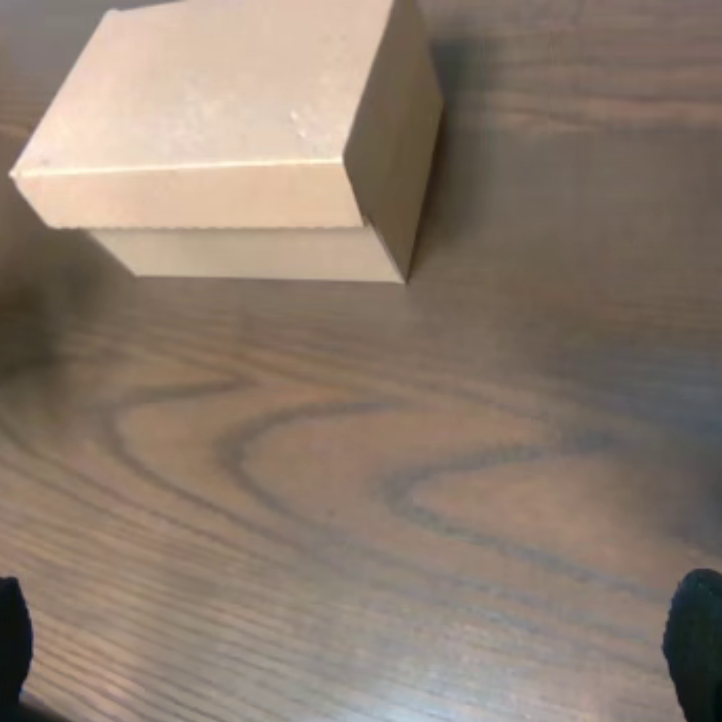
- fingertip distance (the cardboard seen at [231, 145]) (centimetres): 27.0
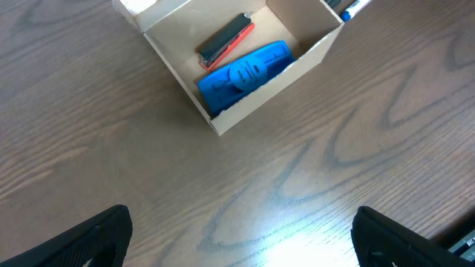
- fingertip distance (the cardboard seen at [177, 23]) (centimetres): 28.0
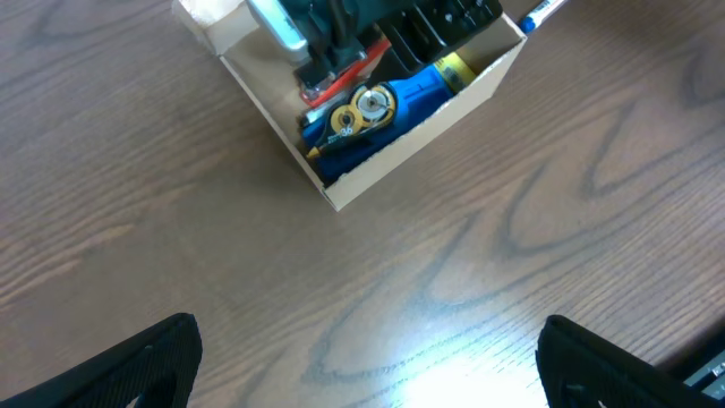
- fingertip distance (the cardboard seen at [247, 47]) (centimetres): 27.2
